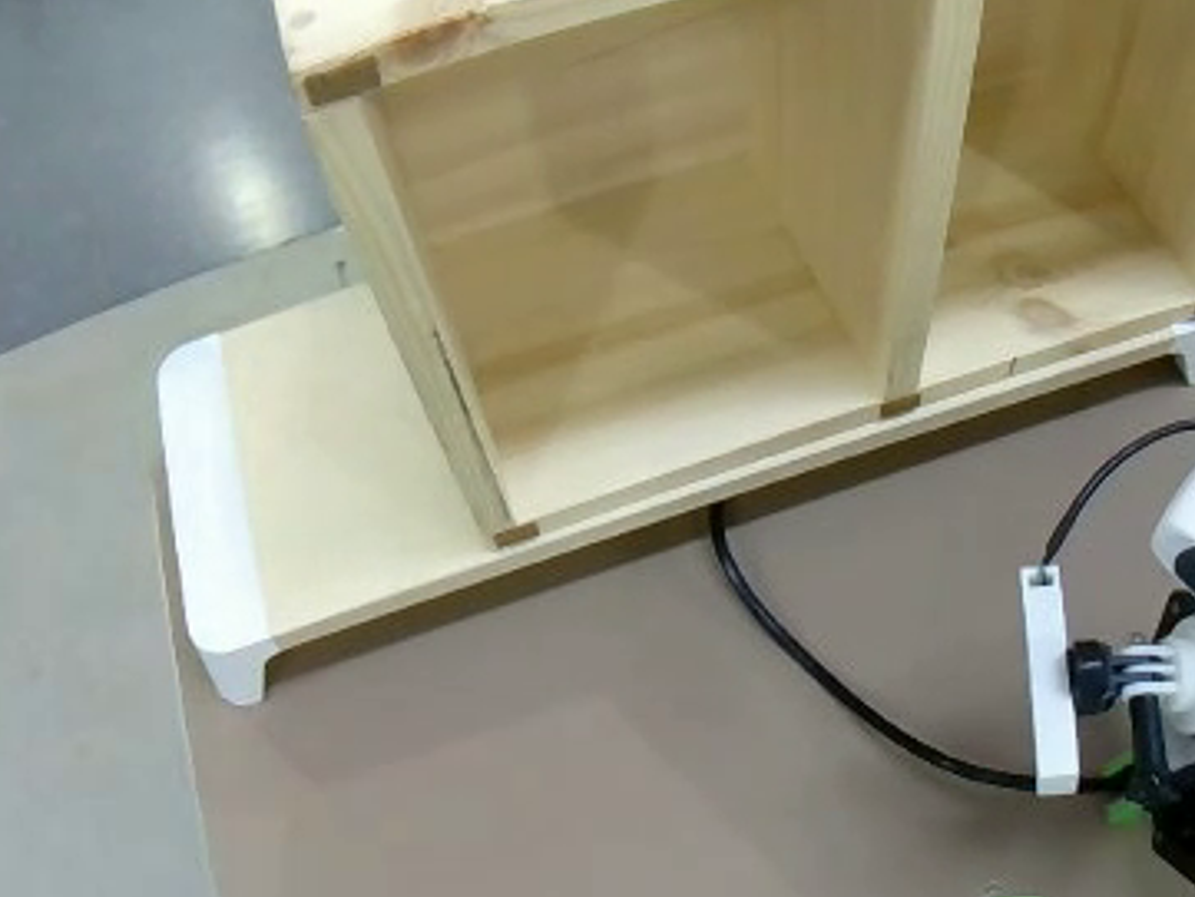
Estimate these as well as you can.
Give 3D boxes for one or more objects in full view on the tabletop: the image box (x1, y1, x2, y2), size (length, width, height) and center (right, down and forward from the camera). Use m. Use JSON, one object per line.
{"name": "wooden board", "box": [308, 99, 516, 533], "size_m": [0.040, 0.021, 0.313], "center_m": [-0.051, -0.001, 0.461]}

